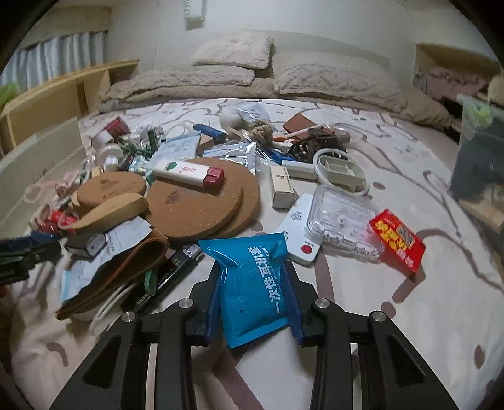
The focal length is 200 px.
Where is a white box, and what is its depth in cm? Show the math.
Pixel: (282, 192)
Edge pixels: (271, 187), (291, 186)
Apparent size = √((291 - 271)² + (187 - 186)²) = 20 px
Real size ≈ 1.9 cm
Distance = focal length · real size / apparent size = 200 · 1.9 / 20 = 19.0 cm
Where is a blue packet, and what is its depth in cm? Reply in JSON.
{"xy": [252, 308], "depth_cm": 9.6}
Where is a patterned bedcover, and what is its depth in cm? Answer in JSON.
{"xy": [260, 370], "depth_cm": 8.2}
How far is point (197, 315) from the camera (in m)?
0.07
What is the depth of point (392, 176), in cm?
25.5
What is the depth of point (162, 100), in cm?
70.2
